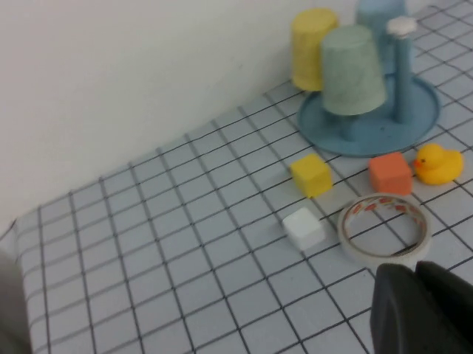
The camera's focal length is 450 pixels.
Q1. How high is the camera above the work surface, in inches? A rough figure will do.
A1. 16 inches.

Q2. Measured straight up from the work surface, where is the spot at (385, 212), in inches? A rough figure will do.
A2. 0 inches.

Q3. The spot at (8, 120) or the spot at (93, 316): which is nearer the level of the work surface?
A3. The spot at (93, 316).

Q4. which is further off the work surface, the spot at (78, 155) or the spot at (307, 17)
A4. The spot at (307, 17).

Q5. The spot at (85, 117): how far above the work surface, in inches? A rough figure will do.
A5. 4 inches.

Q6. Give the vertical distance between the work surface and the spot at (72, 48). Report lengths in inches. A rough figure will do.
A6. 7 inches.

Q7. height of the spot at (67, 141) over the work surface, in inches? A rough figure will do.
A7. 3 inches.

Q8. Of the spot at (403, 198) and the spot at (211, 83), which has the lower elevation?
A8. The spot at (403, 198).

